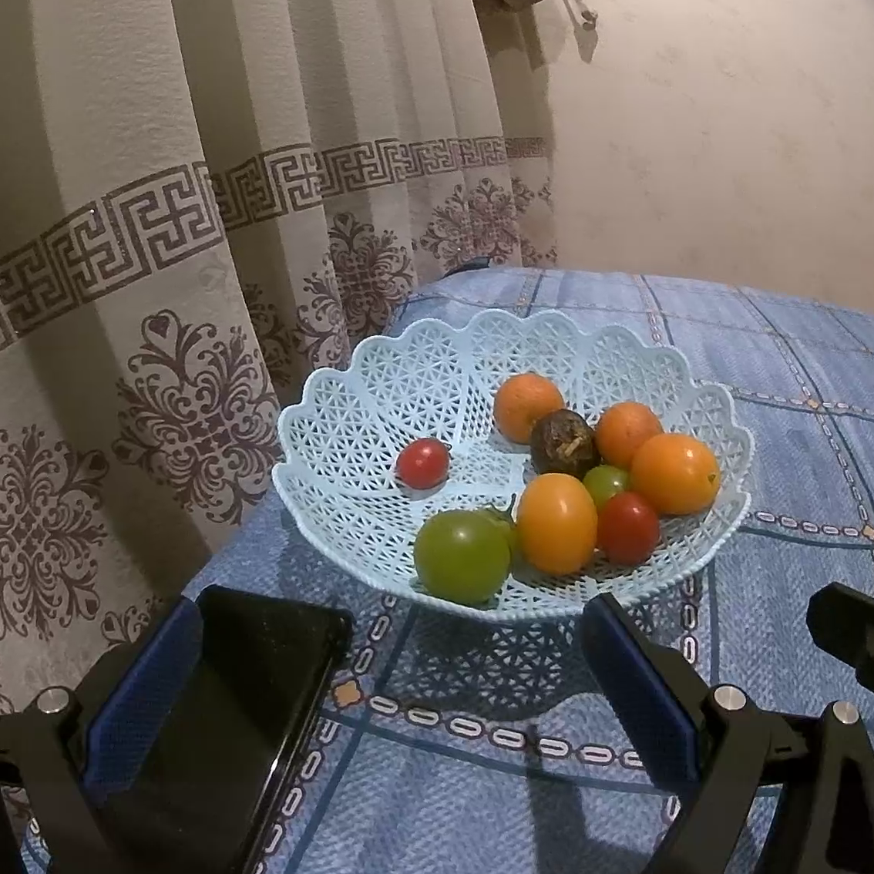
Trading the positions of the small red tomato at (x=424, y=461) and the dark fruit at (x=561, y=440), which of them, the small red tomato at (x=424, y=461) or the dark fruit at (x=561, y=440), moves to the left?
the dark fruit

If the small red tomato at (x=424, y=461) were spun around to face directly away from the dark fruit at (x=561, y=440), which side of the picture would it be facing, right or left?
left

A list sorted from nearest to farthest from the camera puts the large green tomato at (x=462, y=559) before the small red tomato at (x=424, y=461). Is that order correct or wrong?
correct

